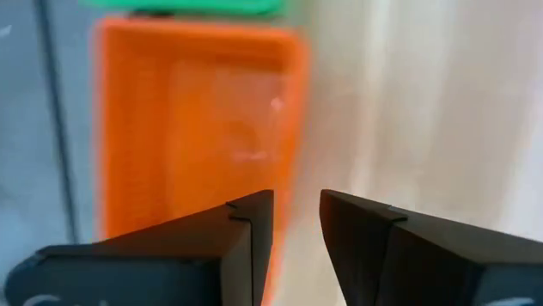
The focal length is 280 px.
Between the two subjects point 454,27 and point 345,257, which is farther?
point 454,27

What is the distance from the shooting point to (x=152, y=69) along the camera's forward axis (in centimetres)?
19.8

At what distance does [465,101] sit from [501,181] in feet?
0.171

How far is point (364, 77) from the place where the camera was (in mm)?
175

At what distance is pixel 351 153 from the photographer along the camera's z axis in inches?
7.44

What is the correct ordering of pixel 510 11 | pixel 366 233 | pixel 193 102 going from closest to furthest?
1. pixel 366 233
2. pixel 510 11
3. pixel 193 102

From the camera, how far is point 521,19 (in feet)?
0.472

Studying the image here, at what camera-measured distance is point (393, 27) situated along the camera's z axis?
0.164 metres

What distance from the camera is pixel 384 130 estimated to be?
0.585 feet

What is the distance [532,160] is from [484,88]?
0.049m

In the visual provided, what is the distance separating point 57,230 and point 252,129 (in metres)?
0.254

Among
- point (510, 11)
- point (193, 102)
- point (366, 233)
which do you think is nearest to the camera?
point (366, 233)

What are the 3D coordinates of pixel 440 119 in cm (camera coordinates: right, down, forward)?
(10.2, -2.0, 16.6)

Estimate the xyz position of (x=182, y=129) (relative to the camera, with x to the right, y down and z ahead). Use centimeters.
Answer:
(-7.0, -1.9, 21.9)

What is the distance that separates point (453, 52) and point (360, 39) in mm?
52

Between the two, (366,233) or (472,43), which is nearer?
(366,233)

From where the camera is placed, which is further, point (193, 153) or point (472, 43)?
point (193, 153)

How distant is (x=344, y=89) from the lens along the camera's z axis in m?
0.181

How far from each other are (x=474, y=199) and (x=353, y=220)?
5.45 inches

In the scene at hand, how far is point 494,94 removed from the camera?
15.4cm

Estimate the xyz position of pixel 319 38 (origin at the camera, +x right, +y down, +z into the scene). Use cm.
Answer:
(3.1, -7.4, 18.0)

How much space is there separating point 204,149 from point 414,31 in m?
0.162

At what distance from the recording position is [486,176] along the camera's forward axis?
6.45 inches
